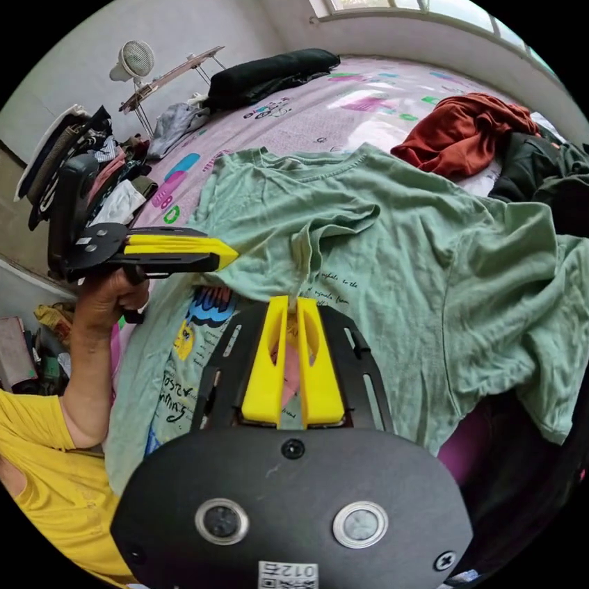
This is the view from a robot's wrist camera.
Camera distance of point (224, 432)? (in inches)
About 1.8 in.
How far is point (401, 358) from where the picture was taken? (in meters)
It's 0.203 m away.
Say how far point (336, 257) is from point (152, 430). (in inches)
About 18.3 in apart.
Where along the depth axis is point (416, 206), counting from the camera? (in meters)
Roughly 0.263 m from the viewpoint.
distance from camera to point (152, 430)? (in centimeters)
Roughly 26.1 cm.
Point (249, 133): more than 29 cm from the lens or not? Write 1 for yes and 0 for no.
1
